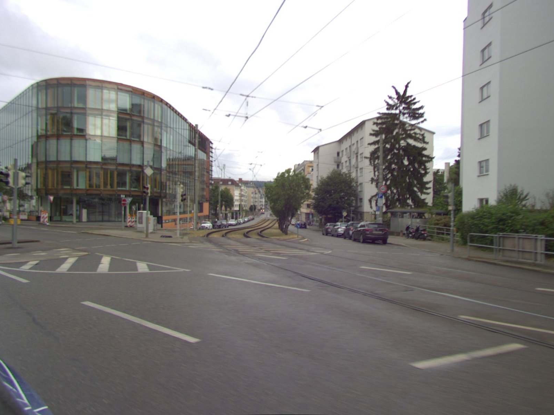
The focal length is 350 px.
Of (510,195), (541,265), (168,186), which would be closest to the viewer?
(541,265)

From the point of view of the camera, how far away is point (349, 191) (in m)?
61.8

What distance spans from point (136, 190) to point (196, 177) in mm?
11083

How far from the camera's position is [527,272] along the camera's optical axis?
30.9 feet

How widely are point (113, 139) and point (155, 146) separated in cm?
589

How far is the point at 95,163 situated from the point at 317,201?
3563cm

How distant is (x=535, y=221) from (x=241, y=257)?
38.8ft

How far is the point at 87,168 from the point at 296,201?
2612 centimetres

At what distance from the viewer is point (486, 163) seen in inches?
987

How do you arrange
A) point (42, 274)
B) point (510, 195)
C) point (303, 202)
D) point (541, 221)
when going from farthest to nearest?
point (303, 202) → point (510, 195) → point (541, 221) → point (42, 274)

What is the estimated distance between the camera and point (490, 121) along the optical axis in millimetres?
24185

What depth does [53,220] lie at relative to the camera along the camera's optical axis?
45415 mm

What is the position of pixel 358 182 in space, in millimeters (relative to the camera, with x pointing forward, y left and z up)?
(65175, -15625, 4573)

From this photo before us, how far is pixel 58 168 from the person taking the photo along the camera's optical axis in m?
42.1

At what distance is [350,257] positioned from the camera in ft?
39.6

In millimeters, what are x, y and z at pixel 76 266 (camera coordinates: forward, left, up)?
(9438, 5362, -1526)

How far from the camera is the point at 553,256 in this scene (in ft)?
41.2

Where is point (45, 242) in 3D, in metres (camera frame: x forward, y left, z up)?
(16.46, 10.75, -1.61)

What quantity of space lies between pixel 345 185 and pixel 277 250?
4920cm

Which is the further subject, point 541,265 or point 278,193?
point 278,193

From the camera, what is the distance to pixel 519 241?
1225 centimetres

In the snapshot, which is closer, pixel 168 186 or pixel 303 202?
pixel 303 202

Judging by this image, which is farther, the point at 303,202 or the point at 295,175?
the point at 303,202
